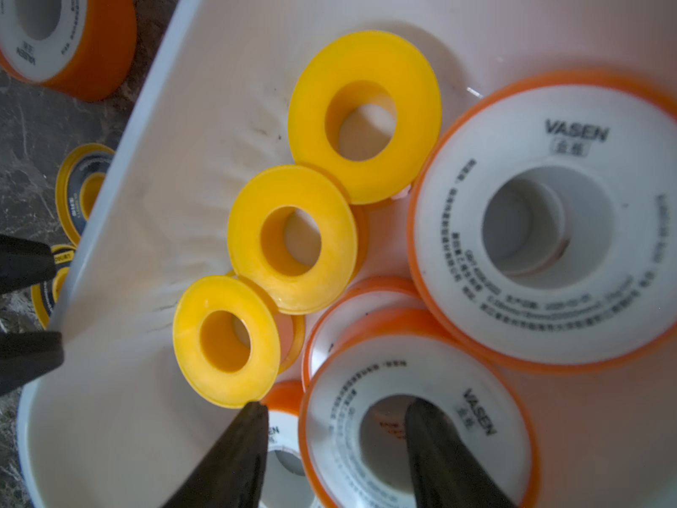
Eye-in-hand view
Is the point at (361,343) at less than 200 mm from the camera? (yes/no) -> yes
The orange spool at (370,383): more than 200 mm from the lens or not? (yes/no) -> no
Judging from the image, how far is the point at (339,115) from the orange spool at (370,383)? -> distance from the point at (339,115) to the orange spool at (370,383) is roughly 97 mm
Give the 3D distance separating the point at (385,470) and the point at (142,406). -> In the real scene, the point at (385,470) and the point at (142,406) are separated by 131 mm, point to point.
The point at (142,406) and the point at (308,169): which of them is farther from the lens? -> Between the point at (142,406) and the point at (308,169), the greater distance from the camera belongs to the point at (142,406).
